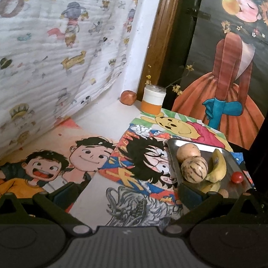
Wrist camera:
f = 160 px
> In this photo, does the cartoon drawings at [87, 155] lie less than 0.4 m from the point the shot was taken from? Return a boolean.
true
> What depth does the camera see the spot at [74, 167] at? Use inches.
Its depth is about 9.5 in.
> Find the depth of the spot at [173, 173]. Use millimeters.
Roughly 302 mm.
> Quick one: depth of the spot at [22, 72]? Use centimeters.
The depth is 16.0 cm.
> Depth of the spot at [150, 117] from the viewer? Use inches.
Around 22.6 in.
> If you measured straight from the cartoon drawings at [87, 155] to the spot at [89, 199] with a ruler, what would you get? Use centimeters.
Straight line: 11.0 cm.
